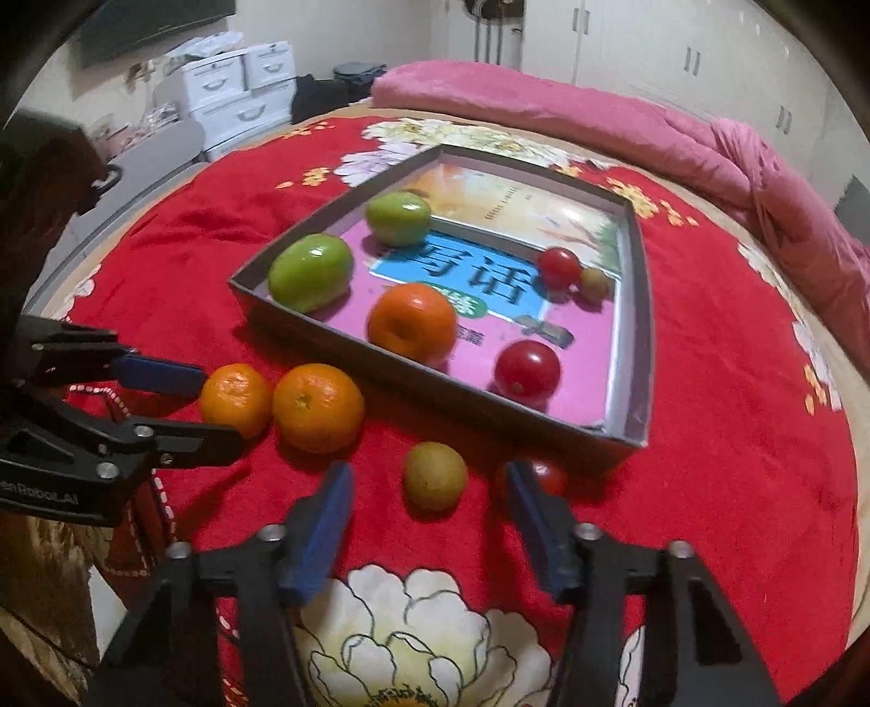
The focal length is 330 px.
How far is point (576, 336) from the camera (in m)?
0.186
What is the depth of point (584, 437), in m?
0.116
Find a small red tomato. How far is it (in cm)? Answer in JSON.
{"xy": [560, 268], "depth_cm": 19.3}
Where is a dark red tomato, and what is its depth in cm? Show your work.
Position in the image: (527, 366)
Edge pixels: (496, 361), (559, 382)
Apparent span = √((559 - 496)² + (382 - 361)²) = 66 px
Actual span ≈ 2.9 cm
Depth = focal length × actual span / apparent span = 330 × 2.9 / 66 = 14.5 cm
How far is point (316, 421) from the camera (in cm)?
12.9
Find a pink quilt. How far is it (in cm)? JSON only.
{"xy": [578, 113], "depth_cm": 46.6}
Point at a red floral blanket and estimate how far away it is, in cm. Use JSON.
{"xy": [433, 612], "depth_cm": 10.6}
